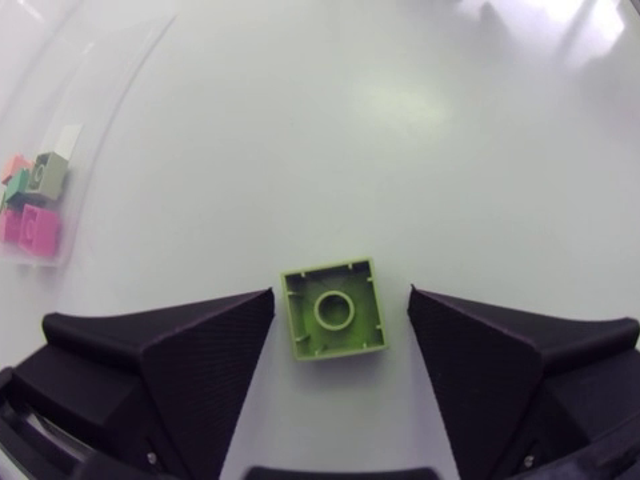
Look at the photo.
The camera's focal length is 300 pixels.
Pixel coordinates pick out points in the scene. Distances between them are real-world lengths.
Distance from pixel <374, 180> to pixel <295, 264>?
1.9 in.
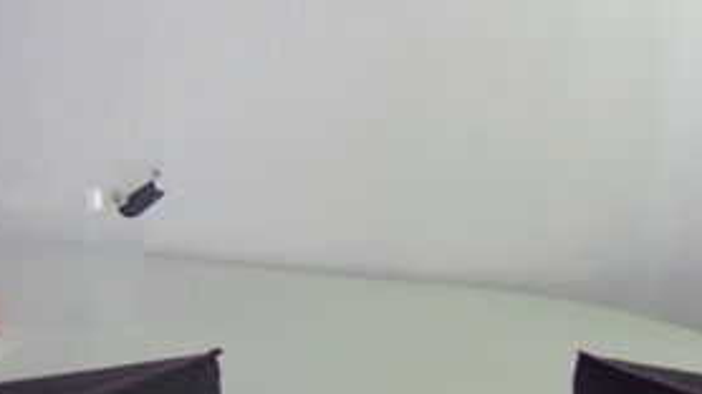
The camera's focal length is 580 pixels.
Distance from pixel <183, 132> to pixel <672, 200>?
29.1 in.
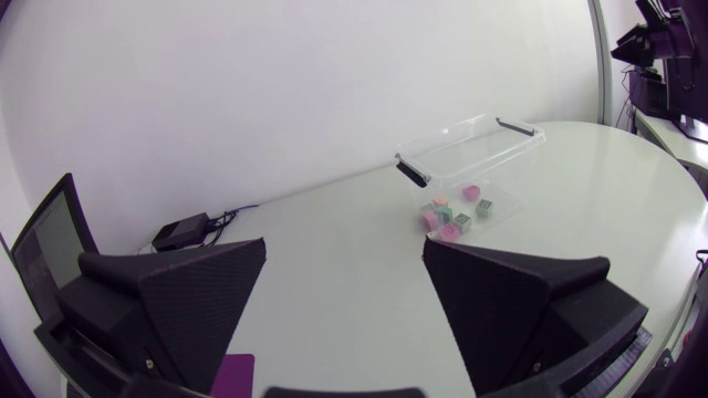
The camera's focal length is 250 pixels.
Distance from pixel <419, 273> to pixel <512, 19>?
37.3 in.
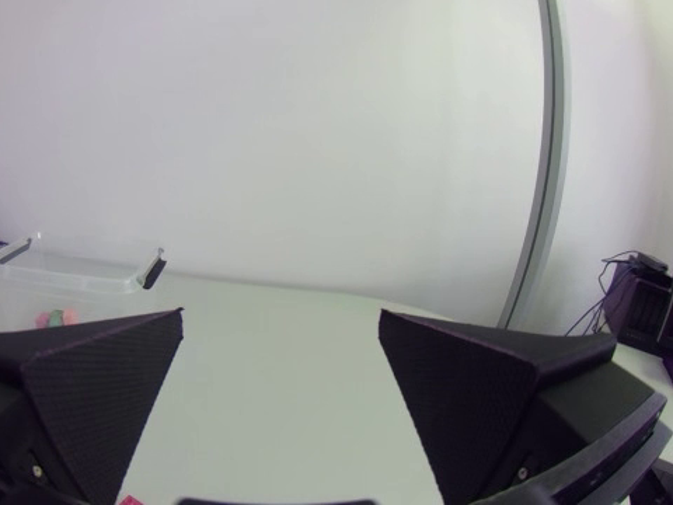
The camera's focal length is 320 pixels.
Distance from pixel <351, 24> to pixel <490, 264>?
30.0 in.
